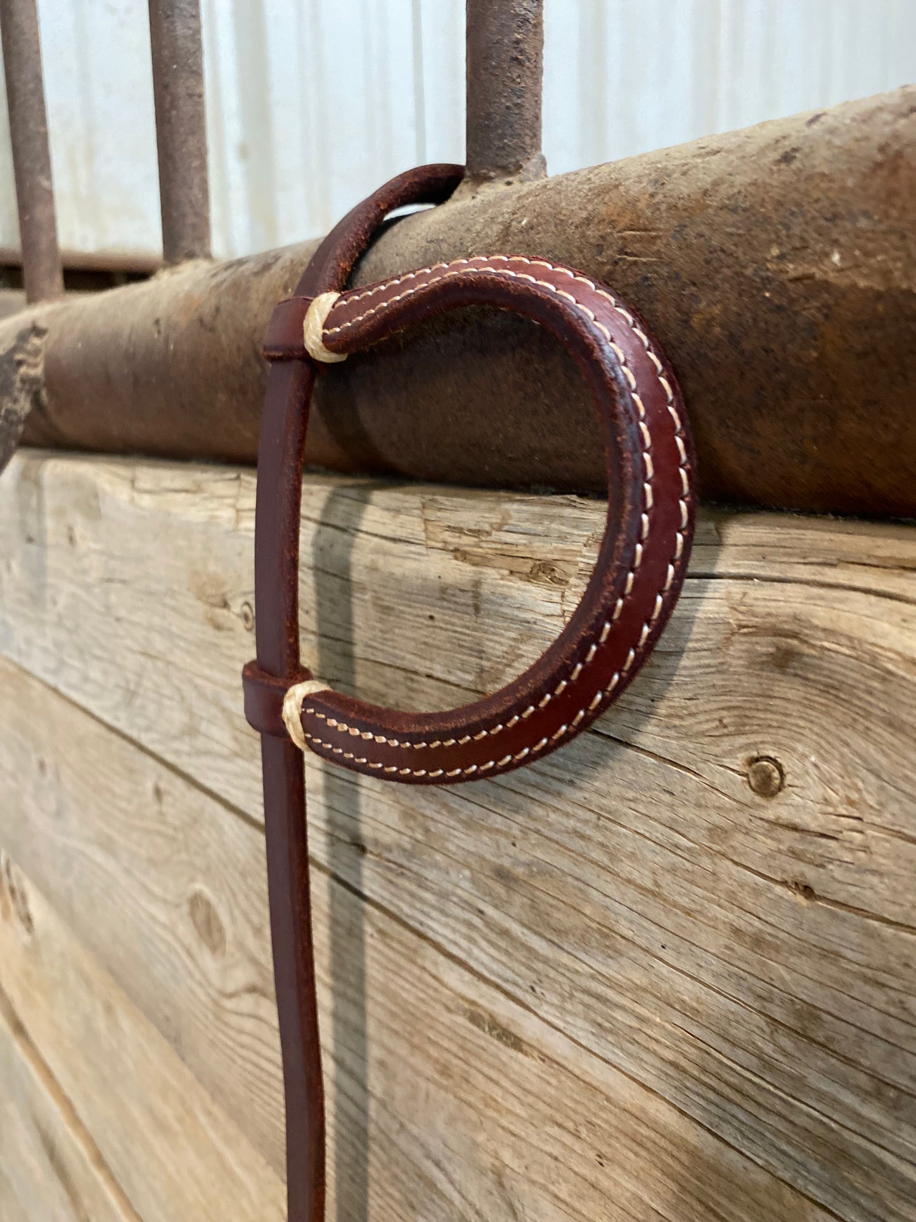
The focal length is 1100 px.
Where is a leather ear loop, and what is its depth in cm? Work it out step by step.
Pixel: (623, 549)
Opposite edges: (495, 772), (575, 274)
Size in the image = sqrt((575 - 495)^2 + (772 - 274)^2) = 504 px
Physical size ≈ 10.5 cm
Depth = focal length * physical size / size in the image = 1100 * 10.5 / 504 = 22.9 cm
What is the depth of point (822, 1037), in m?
0.219
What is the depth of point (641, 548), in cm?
22.0
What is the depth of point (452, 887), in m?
0.300
